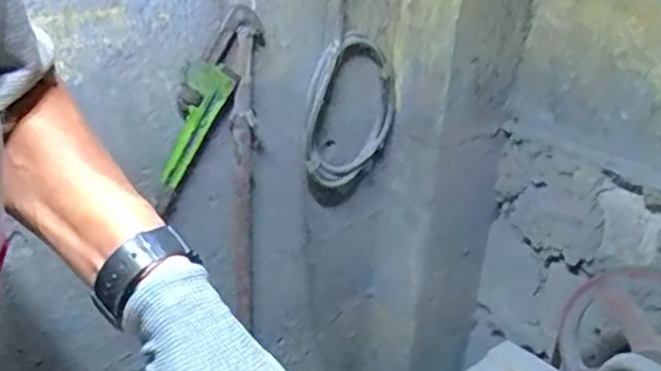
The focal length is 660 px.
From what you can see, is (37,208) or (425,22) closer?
(37,208)

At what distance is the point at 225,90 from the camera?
82.7cm

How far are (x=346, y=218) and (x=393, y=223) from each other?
8.1 centimetres

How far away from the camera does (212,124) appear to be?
844mm

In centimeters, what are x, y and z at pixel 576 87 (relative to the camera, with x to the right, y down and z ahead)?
(38.8, -15.5, 104.6)

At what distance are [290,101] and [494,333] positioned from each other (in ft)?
2.10

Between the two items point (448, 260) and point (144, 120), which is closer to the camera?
point (144, 120)

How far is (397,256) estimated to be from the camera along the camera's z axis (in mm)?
1164

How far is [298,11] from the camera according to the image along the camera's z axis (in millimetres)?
872

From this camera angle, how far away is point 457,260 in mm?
1233

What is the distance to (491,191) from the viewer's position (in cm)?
118.0

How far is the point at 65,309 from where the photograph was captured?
0.84 meters

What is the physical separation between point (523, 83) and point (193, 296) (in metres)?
0.86

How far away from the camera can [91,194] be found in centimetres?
38.7

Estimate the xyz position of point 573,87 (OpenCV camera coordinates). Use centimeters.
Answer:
(38.4, -15.5, 105.0)

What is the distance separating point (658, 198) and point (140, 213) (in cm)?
81.9

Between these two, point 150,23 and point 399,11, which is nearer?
point 150,23

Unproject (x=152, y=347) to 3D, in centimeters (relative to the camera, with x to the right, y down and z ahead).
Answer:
(-9.7, 8.8, 36.1)

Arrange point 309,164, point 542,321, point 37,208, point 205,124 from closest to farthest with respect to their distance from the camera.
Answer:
1. point 37,208
2. point 205,124
3. point 309,164
4. point 542,321

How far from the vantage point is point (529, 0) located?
3.424ft

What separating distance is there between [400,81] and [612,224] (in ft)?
1.31

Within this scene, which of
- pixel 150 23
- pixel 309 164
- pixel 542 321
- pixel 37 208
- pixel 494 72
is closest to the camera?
pixel 37 208

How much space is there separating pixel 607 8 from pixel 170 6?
0.64 m
